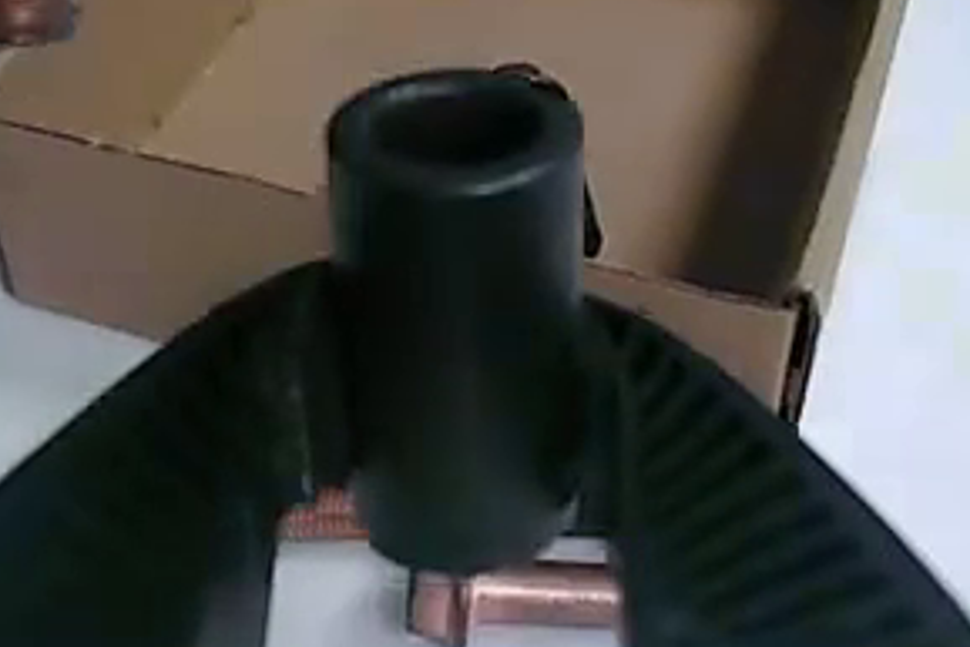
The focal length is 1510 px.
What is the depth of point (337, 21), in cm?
37.6
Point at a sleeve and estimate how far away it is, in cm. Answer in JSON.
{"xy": [458, 266], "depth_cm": 11.8}
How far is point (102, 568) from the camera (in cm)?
9.5
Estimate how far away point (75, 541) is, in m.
0.098
